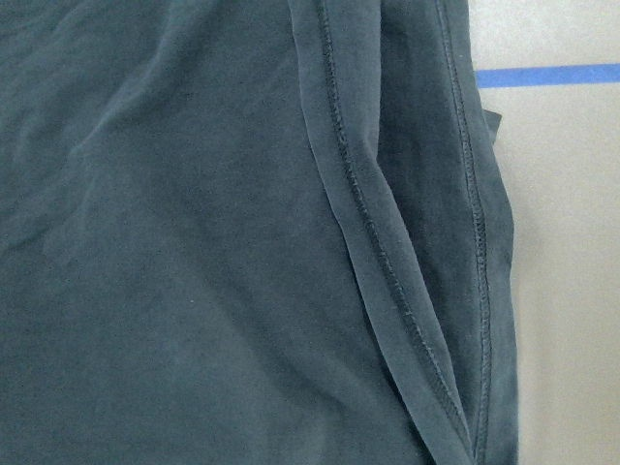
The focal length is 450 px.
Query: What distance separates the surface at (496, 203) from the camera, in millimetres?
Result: 226 millimetres
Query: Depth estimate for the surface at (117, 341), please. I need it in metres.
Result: 0.250 metres
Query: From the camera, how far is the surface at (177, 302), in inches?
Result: 9.8 inches
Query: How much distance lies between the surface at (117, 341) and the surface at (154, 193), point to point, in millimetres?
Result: 86 millimetres
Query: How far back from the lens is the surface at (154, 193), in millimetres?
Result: 261 millimetres
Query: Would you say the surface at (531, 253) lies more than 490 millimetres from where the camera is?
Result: no
